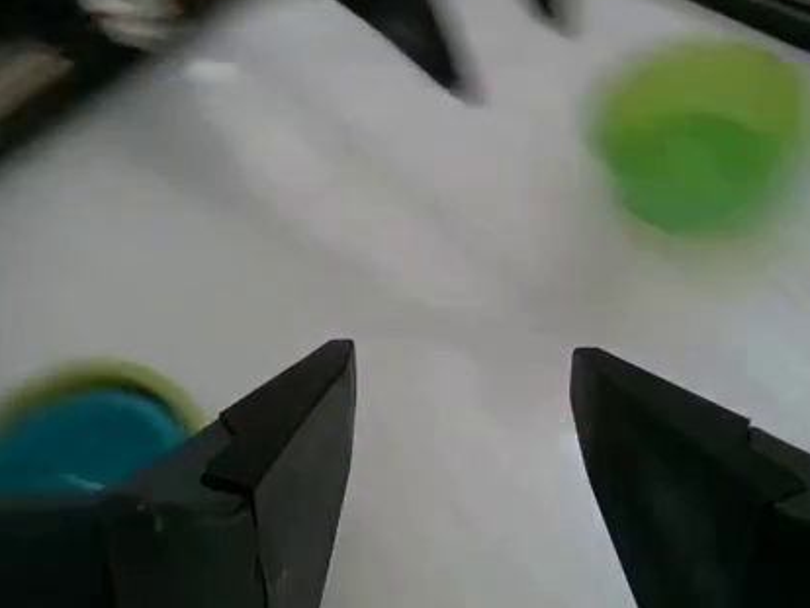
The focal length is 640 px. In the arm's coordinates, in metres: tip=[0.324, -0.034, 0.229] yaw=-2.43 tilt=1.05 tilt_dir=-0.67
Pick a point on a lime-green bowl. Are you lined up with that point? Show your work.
Lime-green bowl: at (701, 114)
Spot straight below the gripper: (591, 598)
Error right in the picture ~ 0.117 m
Error up in the picture ~ 0.267 m
Picture right, in the arm's axes = (cos(yaw), sin(yaw)) = (cos(-2.43), sin(-2.43)) = (-0.757, -0.653)
Picture up, in the arm's axes = (-sin(yaw), cos(yaw)) = (0.653, -0.757)
Move = error right * picture right + error up * picture up = 0.117 * (-0.757, -0.653) + 0.267 * (0.653, -0.757) = (0.086, -0.279) m
New position = tip + move = (0.324, -0.034) + (0.086, -0.279) = (0.410, -0.313) m
Length of the move = sqrt(0.086**2 + (-0.279)**2) = 0.292 m
Lined up (within 0.02 m)? 0.292 >= 0.02, so no
